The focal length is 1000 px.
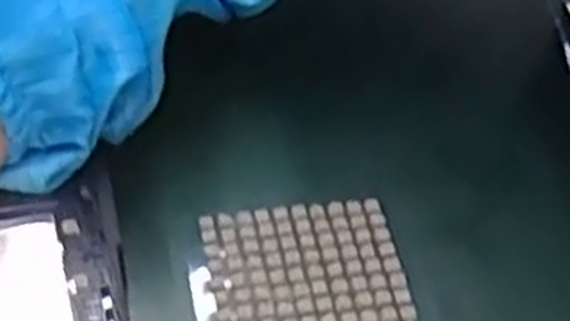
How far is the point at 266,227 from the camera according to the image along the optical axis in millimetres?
318

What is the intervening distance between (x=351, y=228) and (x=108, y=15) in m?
0.10

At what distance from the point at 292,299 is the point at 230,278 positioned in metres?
0.02

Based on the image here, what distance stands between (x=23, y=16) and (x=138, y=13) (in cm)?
4.4

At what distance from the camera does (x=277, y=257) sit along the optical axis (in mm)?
310

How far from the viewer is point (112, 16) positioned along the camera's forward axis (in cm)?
27.7

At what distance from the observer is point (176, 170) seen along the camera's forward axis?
32.9 centimetres

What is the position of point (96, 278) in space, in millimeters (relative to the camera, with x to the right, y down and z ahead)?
(-52, 33, 272)

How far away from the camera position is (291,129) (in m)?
0.35

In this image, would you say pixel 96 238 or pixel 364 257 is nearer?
pixel 96 238

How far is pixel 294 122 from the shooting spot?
1.161 feet

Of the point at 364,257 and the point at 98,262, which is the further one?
the point at 364,257

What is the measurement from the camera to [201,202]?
1.057 ft

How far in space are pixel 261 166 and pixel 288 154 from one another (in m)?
0.01

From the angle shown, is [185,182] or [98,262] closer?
[98,262]

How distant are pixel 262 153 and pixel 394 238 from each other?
0.05 metres

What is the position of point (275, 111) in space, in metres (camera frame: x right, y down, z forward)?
(-0.004, -0.017, 0.354)

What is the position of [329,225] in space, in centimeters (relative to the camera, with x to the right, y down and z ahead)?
(1.4, 2.1, 32.1)

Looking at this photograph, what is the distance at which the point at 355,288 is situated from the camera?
30.5 cm

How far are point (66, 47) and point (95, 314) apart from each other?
0.234 feet

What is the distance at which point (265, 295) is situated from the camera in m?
0.30
